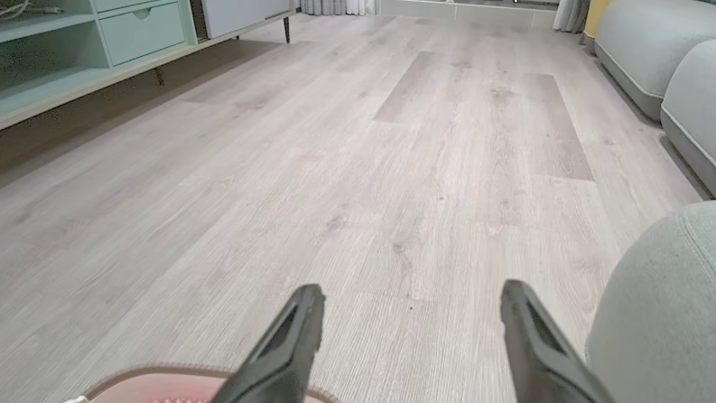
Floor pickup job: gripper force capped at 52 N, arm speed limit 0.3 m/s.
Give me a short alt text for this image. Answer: Gripper view across a living room floor between a low cabinet and grey seating.
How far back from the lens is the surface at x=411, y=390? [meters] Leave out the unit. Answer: 0.665
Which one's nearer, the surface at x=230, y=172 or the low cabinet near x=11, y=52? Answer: surface at x=230, y=172
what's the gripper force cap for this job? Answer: The gripper force is capped at 52 N.
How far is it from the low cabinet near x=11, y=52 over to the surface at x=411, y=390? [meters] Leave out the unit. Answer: 1.728
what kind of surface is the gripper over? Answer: Light wood-look plank floor
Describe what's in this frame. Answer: A gripper's two dark grey fingers point out over a pale wood-look floor, with a low mint-green and white cabinet on the left, grey upholstered seating on the right, and part of a pink item at the bottom edge.
